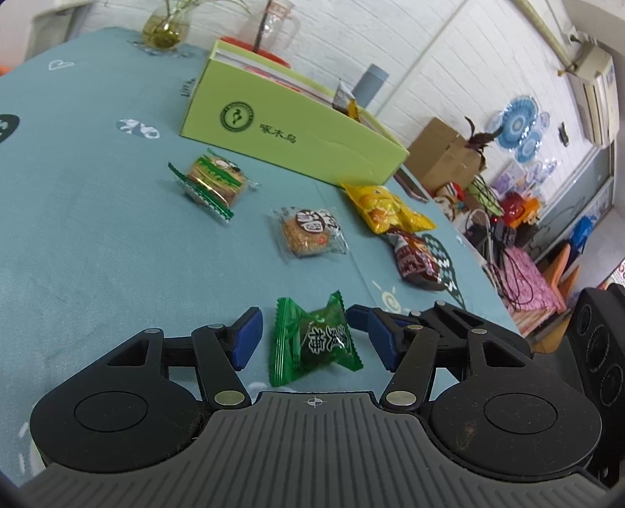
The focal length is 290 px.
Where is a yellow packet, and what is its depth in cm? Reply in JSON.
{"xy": [381, 208], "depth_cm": 33.8}
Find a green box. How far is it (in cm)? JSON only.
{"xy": [239, 110], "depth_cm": 27.1}
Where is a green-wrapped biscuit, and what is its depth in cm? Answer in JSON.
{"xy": [309, 341], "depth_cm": 15.7}
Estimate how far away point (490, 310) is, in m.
0.42
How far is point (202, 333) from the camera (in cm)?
9.4
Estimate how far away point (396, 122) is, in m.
0.96
